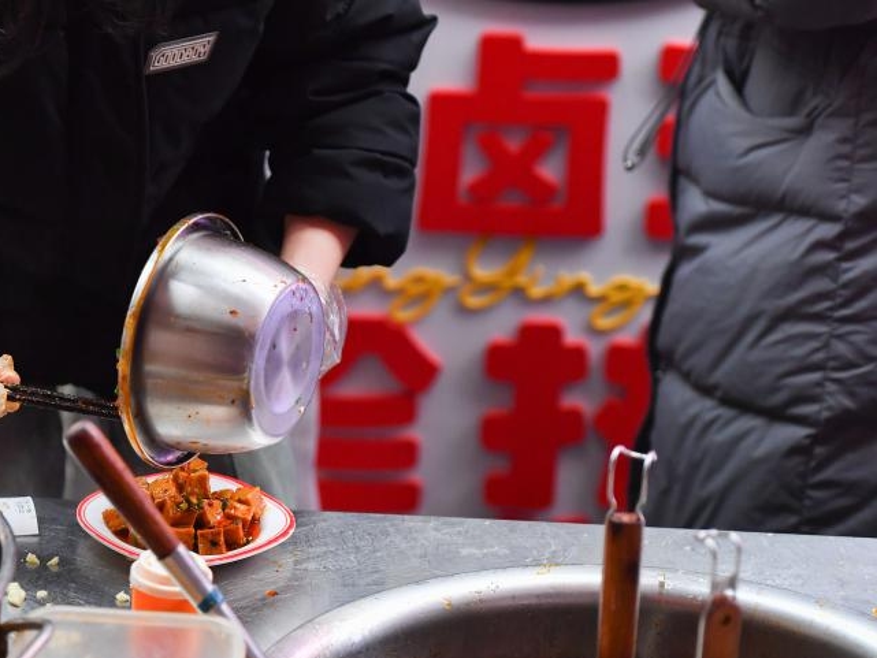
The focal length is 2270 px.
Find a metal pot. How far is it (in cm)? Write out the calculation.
Pixel: (216, 346)
Edge pixels: (184, 461), (238, 231)
Span in pixels = sqrt((238 - 184)^2 + (461 - 231)^2) = 236 px
Real span: about 17.7 cm
Depth = focal length * real span / span in pixels = 2270 * 17.7 / 236 = 170.2 cm
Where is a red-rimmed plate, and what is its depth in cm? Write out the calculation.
Pixel: (262, 543)
Edge pixels: (75, 516), (294, 524)
Span in pixels = sqrt((294 - 75)^2 + (524 - 516)^2) = 219 px
Real span: about 18.4 cm
Depth = focal length * real span / span in pixels = 2270 * 18.4 / 219 = 190.7 cm
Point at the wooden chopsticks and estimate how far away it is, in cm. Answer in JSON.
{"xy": [14, 391], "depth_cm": 180.1}
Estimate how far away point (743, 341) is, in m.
2.45
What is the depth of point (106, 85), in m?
1.96
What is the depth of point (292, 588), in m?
1.82
